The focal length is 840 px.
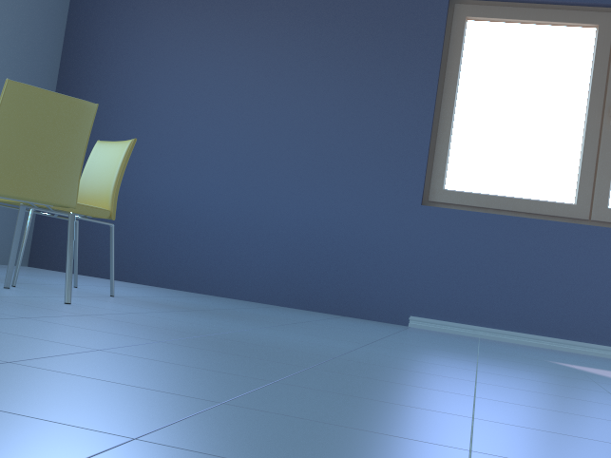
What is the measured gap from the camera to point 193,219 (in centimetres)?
526

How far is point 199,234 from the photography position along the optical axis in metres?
5.24

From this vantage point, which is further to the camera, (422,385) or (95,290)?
(95,290)

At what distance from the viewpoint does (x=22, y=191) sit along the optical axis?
8.96 ft

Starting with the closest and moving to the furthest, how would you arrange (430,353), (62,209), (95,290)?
(430,353), (62,209), (95,290)

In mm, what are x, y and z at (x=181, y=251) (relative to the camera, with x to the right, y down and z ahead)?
(-776, 140, 5257)

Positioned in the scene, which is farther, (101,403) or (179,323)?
(179,323)

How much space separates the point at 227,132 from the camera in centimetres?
526

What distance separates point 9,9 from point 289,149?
73.1 inches

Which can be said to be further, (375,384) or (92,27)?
(92,27)

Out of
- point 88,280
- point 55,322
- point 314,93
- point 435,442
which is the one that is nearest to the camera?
point 435,442

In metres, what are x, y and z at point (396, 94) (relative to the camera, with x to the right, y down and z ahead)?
(0.54, -0.80, 5.06)

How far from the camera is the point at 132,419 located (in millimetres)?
1110

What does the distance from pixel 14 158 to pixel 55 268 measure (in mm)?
2847

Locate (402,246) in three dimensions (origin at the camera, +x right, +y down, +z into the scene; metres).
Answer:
(0.57, 0.10, 4.98)

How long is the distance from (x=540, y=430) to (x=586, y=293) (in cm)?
338

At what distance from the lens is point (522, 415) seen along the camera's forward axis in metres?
1.75

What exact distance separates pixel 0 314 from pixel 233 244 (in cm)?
304

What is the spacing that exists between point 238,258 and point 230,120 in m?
0.87

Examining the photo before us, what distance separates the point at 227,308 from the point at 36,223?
2031 mm

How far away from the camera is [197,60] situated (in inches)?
210

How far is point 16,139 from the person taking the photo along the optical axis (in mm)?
2699

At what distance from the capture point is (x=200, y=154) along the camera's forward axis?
528 cm
